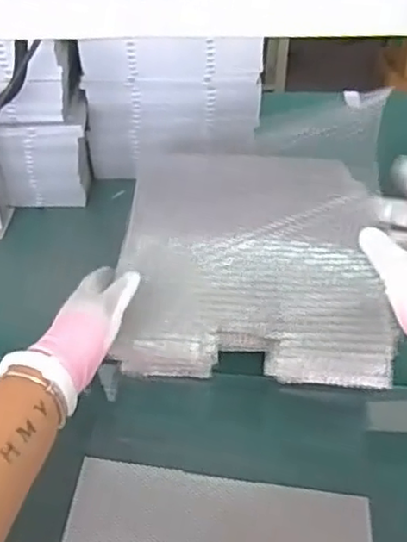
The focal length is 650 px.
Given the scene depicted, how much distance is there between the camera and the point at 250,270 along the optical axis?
70.5 centimetres

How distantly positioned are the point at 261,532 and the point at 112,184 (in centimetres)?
58.7

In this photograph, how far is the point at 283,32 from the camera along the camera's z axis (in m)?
0.457

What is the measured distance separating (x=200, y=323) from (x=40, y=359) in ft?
0.645

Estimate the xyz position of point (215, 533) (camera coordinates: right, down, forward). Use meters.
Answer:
(0.009, 0.247, 0.632)

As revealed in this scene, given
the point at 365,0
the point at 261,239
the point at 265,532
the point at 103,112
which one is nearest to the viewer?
the point at 365,0

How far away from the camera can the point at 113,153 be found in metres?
1.010

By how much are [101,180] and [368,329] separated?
0.534 meters

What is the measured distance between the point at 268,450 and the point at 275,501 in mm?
133

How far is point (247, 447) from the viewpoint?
2.564 ft

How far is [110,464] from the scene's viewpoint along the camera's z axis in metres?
0.654

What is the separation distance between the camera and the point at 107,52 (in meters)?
0.890

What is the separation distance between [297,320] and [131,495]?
237mm

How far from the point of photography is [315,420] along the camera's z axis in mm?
773

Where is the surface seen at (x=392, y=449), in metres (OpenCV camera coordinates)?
(0.207, 0.198, 0.770)

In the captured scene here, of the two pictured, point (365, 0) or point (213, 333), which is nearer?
point (365, 0)

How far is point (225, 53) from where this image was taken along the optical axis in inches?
35.54

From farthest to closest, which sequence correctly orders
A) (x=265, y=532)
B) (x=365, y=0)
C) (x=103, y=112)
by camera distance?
1. (x=103, y=112)
2. (x=265, y=532)
3. (x=365, y=0)

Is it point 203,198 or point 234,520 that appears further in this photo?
point 203,198

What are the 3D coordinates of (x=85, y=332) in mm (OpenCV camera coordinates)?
(-101, 52, 550)

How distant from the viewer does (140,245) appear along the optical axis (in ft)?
2.380

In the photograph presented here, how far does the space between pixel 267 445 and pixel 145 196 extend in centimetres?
32.5
